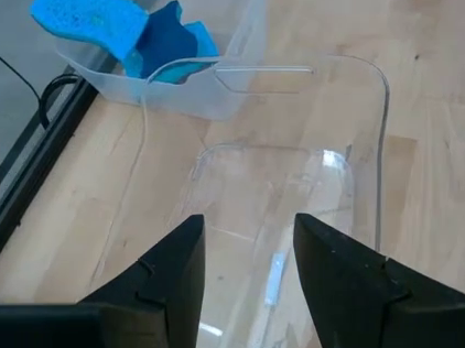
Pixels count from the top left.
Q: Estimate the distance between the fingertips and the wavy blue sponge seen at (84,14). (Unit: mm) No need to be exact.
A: 329 millimeters
